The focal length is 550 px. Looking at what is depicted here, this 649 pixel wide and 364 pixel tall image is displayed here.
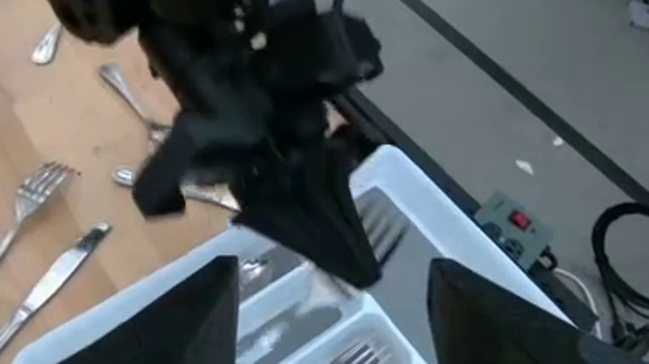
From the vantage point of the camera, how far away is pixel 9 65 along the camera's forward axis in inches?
23.83

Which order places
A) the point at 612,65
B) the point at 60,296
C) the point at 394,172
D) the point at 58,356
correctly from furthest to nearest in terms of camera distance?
the point at 612,65 > the point at 394,172 > the point at 60,296 > the point at 58,356

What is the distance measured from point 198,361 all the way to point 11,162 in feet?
1.82

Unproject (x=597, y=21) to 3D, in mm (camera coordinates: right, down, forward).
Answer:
(1059, -629, 2225)

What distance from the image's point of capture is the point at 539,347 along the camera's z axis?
7.2 cm

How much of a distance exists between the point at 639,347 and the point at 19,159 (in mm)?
601

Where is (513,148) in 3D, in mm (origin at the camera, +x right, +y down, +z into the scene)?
(591, -105, 1783)

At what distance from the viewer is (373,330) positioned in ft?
1.50

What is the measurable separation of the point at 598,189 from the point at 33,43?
162.4 cm

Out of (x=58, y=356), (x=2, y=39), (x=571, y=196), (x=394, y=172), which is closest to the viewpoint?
(x=58, y=356)

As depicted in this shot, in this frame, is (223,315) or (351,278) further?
(351,278)

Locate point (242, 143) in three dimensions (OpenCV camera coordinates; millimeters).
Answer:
(-39, -18, 260)

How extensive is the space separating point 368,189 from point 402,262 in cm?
8.2

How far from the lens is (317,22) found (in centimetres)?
28.2

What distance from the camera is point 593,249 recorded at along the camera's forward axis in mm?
1527

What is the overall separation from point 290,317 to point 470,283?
0.41 meters

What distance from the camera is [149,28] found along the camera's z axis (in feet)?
1.06

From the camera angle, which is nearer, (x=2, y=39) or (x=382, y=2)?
(x=2, y=39)

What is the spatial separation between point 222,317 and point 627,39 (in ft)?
8.08

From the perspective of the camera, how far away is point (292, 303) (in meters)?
0.49

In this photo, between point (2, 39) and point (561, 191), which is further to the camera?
point (561, 191)

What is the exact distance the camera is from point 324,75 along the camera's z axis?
28.4cm

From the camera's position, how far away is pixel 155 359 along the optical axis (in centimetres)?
6.4
